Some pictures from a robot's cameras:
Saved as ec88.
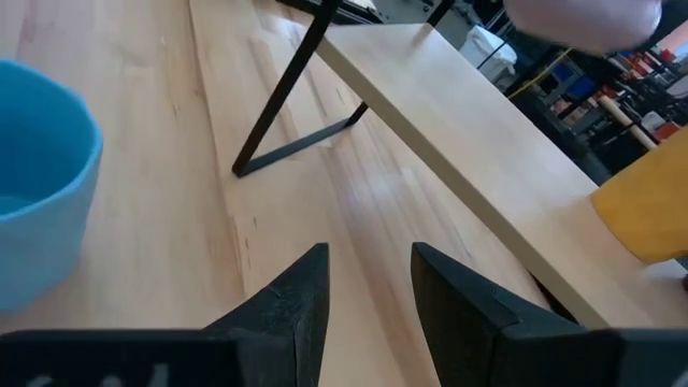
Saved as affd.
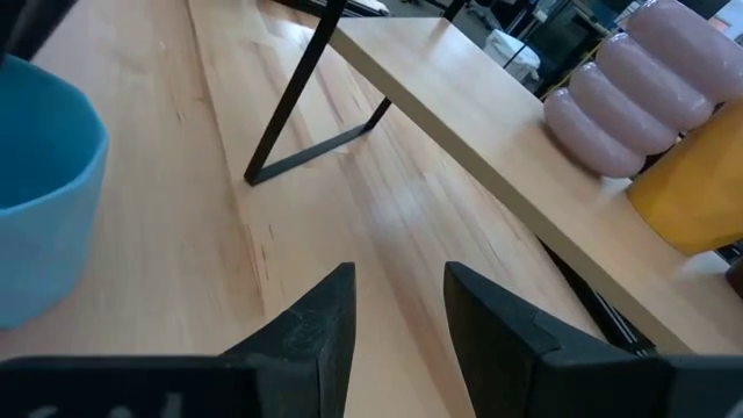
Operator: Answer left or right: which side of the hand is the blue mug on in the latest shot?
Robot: left
